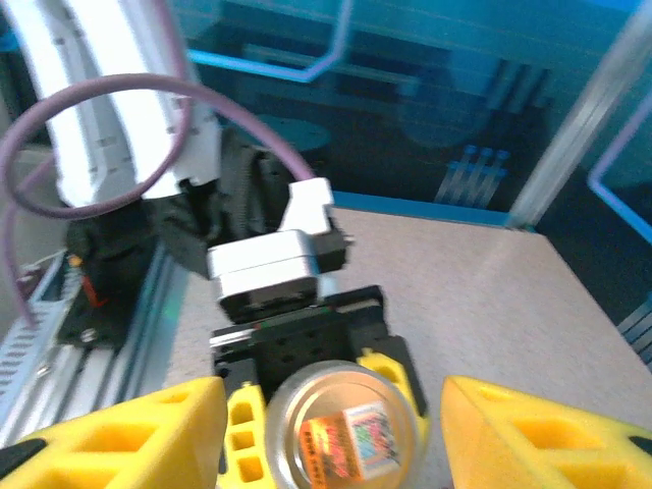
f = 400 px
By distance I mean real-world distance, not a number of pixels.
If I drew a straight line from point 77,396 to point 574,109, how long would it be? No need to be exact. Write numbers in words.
Nine hundred twelve millimetres.
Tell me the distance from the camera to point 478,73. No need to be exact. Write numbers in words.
Six hundred ninety-six millimetres.
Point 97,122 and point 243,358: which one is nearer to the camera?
Point 243,358.
